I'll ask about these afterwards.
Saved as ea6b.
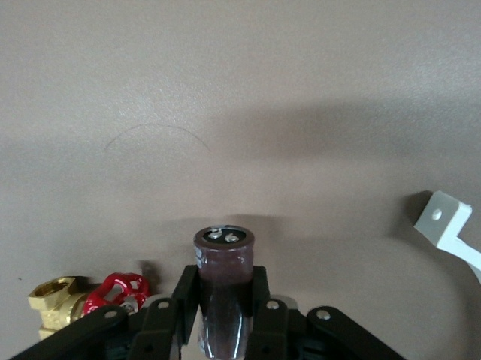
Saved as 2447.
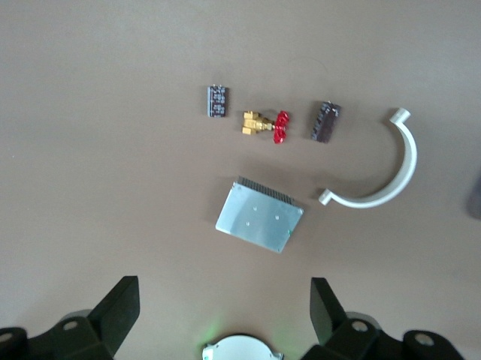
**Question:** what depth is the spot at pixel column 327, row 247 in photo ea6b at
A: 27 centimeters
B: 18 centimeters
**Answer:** B

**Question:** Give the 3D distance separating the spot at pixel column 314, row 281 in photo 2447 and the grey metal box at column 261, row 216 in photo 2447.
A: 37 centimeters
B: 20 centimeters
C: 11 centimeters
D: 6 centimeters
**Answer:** A

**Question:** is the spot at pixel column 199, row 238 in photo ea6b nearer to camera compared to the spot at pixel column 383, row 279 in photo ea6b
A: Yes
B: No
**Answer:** A

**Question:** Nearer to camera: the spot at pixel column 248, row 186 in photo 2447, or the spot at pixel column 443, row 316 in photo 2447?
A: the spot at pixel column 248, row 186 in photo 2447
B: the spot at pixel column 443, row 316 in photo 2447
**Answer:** A

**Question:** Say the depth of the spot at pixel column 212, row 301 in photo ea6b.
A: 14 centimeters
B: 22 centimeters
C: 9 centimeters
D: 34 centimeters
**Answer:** A

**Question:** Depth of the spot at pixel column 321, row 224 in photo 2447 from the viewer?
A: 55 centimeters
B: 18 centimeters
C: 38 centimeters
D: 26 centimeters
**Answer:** A

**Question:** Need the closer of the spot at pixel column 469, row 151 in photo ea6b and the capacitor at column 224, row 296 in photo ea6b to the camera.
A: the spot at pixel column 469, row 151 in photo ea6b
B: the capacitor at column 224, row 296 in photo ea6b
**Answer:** B

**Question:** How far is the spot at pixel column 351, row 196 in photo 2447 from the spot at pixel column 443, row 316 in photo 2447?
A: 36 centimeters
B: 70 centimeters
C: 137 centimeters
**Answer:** A

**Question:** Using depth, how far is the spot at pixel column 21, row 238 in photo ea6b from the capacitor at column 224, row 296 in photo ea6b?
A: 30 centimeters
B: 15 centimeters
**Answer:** B

